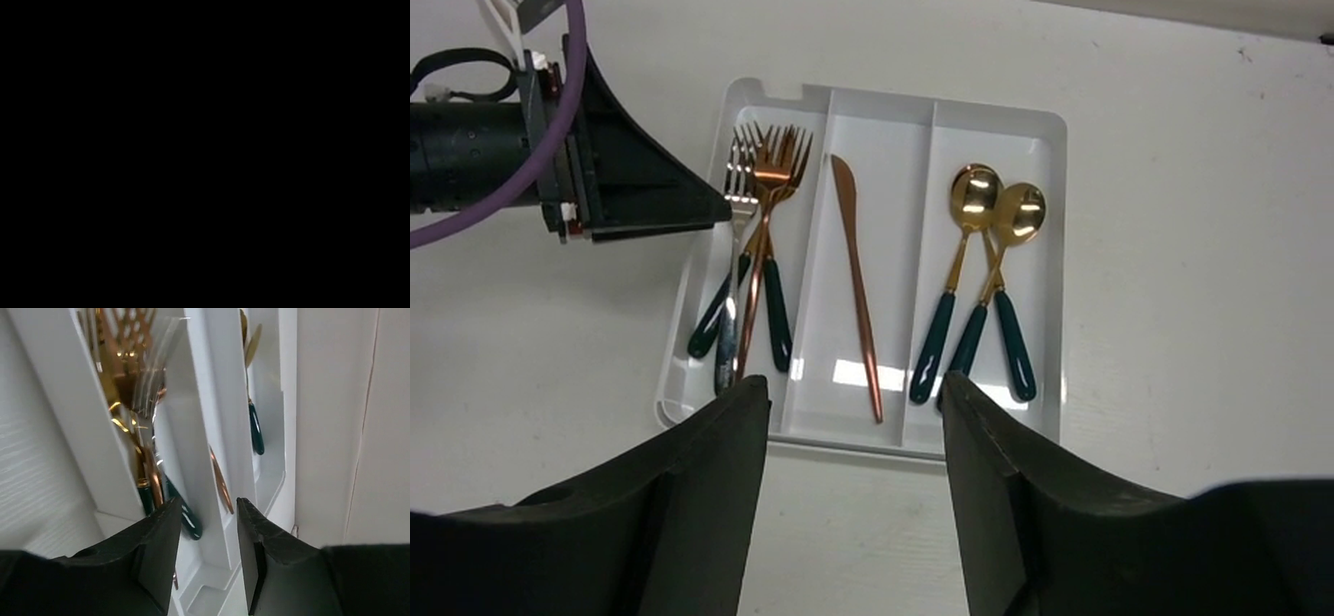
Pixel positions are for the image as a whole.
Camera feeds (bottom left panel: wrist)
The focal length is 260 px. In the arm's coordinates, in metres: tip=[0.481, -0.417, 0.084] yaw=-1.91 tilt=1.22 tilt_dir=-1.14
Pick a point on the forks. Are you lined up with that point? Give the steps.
Forks: pixel (128, 368)
Where the gripper would land if lowered straight down: (144, 493)
Error right in the image ≈ -0.017 m
Error up in the image ≈ 0.072 m
Image right, in the arm's axes = (cos(yaw), sin(yaw)) = (cos(-1.91), sin(-1.91)) = (-0.333, -0.943)
Image up, in the arm's axes = (-sin(yaw), cos(yaw)) = (0.943, -0.333)
Move = error right * image right + error up * image up = -0.017 * (-0.333, -0.943) + 0.072 * (0.943, -0.333) = (0.074, -0.008) m
Target = tip + move = (0.481, -0.417) + (0.074, -0.008) = (0.555, -0.425) m
Length of the move = sqrt(0.074^2 + (-0.008)^2) = 0.074 m
Lined up (within 0.02 m)? 0.074 >= 0.02, so no
